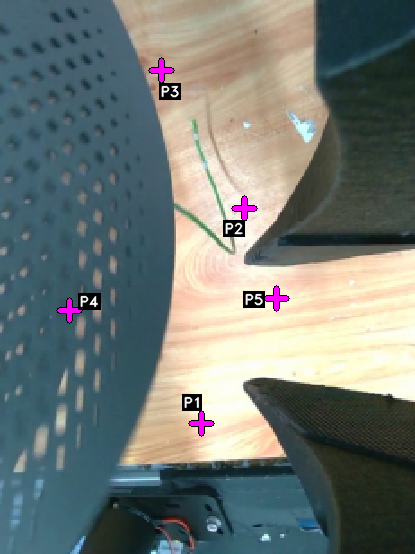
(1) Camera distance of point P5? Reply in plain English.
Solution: 23 cm or so.
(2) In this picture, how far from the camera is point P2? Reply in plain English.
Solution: 21 cm, roughly.
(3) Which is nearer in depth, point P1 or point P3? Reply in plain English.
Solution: Should be point P3.
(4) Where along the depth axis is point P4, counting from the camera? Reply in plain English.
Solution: The camera is 6 cm from point P4.
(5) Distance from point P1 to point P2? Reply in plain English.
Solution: Roughly 17 cm.
